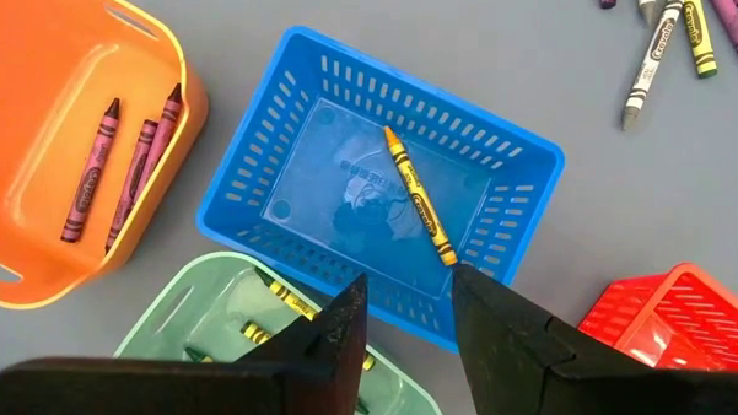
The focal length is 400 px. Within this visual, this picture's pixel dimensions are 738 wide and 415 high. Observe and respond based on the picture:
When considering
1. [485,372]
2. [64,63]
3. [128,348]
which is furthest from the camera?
[64,63]

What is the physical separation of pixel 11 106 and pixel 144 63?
73mm

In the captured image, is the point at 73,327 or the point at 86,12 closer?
the point at 86,12

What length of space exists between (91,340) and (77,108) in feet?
0.474

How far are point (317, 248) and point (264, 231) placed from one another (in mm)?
33

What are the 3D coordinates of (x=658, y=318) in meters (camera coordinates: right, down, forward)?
(0.182, 0.070, 0.248)

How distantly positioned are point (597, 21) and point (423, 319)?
221mm

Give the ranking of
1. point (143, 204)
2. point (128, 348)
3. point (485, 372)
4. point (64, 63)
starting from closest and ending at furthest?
point (485, 372), point (128, 348), point (143, 204), point (64, 63)

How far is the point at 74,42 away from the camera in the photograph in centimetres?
22.9

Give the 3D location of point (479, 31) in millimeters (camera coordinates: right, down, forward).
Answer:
(70, -112, 256)

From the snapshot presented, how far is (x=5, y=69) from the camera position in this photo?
20.7 cm

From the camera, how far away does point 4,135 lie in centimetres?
22.1

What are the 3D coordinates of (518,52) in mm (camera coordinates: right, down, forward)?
(96, -99, 256)

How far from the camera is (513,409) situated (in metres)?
0.070

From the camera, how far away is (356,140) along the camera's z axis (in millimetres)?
249

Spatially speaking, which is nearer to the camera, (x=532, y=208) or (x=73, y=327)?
(x=532, y=208)

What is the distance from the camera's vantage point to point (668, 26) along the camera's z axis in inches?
9.88

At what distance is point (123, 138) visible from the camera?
243 millimetres

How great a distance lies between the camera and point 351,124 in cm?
24.9

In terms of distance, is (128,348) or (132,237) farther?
(132,237)

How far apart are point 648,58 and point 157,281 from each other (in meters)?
0.338

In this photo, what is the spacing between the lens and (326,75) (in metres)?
0.223

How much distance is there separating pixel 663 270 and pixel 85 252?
363 mm
